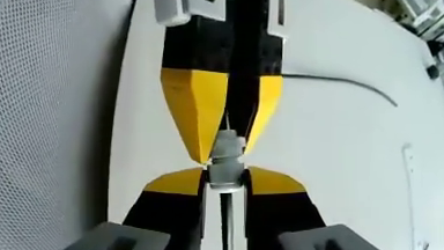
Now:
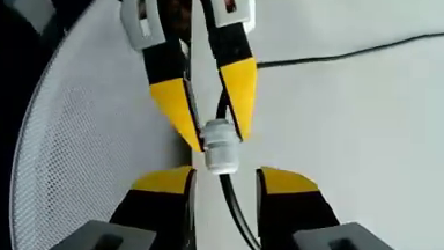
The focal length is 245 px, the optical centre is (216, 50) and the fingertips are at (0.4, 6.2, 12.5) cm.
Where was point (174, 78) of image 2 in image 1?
[221, 71]
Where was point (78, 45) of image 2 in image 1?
out of view
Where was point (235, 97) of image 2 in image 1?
[260, 113]
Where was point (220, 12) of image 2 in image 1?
[273, 19]
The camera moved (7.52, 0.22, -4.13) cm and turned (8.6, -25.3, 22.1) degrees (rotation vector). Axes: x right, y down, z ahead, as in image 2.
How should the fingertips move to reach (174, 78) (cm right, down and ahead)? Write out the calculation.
Match in image 1: (221, 71)
Lens distortion: small
Without the rotation = (221, 71) rotated by (-8.6, 25.3, -22.1) degrees = (354, 86)
Shift in x = 354 - 174 = 180 px
Pixels from centre = 354 - 216 = 138 px
Depth = (focal length * move right - pixels from centre * move ahead) / shift = (245 * 7.52 - 138 * (-4.13)) / 180 = (1842.4 - (-569.94)) / 180 = 2412.34 / 180 = 13.4 cm
Right of the camera = (x - centre x) * depth / focal length = (174 - 216) * 13.4 / 245 = -2.3 cm
Down from the camera = (y - centre y) * depth / focal length = (78 - 50) * 13.4 / 245 = 1.5 cm
Offset = (right, down, depth) - fingertips = (-2.3, 1.5, 13.4) - (0.4, 6.2, 12.5) = (-2.7, -4.7, 0.9) cm
Would closing now pinch that exact spot? no
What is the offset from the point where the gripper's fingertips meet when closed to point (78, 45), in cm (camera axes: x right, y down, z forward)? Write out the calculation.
Match in image 1: out of view, so can't triangulate
Depth: about 25.6 cm
Right of the camera: about -16.4 cm
Down from the camera: about -0.6 cm
Offset = (right, down, depth) - fingertips = (-16.4, -0.6, 25.6) - (0.4, 6.2, 12.5) = (-16.8, -6.8, 13.1) cm
Would closing now pinch that exact spot? no
